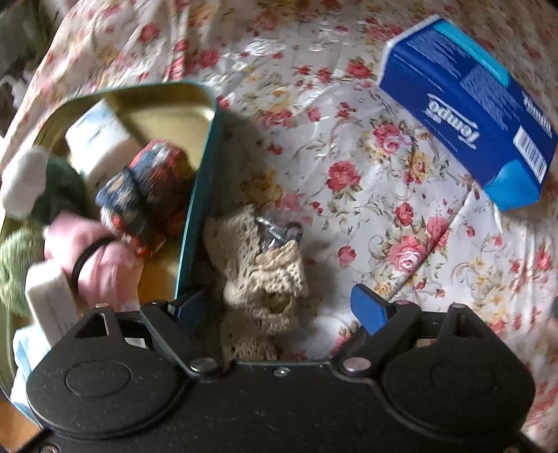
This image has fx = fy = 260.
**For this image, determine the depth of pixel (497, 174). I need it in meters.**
It's roughly 0.144 m from the lens.

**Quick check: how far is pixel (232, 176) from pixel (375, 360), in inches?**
6.1 in

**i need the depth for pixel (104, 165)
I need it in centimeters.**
Approximately 15.9 cm.

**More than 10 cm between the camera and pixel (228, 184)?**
Yep

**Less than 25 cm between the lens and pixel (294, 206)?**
Yep

